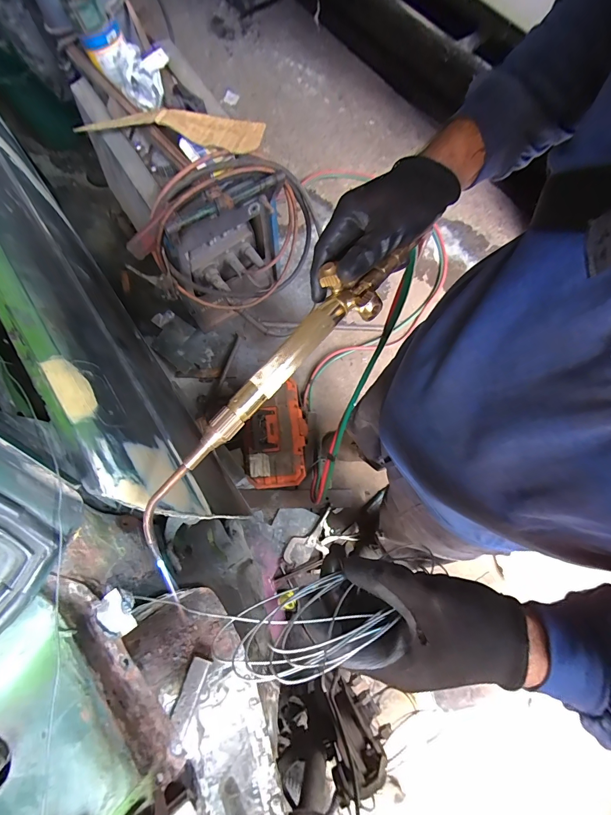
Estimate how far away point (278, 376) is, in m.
0.316
